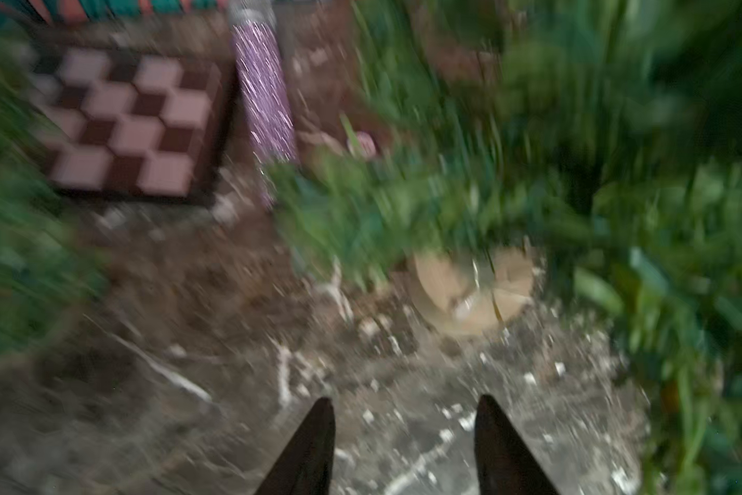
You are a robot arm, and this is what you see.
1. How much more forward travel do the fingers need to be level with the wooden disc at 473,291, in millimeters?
144mm
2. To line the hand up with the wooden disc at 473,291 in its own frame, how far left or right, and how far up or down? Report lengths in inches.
right 2.1in and down 2.9in
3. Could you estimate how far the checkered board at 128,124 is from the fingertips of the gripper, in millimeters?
339mm
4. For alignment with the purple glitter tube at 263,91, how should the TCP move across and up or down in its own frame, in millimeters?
left 129mm and up 38mm
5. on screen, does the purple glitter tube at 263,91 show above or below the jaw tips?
above
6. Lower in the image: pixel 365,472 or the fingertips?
pixel 365,472
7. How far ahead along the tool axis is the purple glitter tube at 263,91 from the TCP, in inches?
11.0in
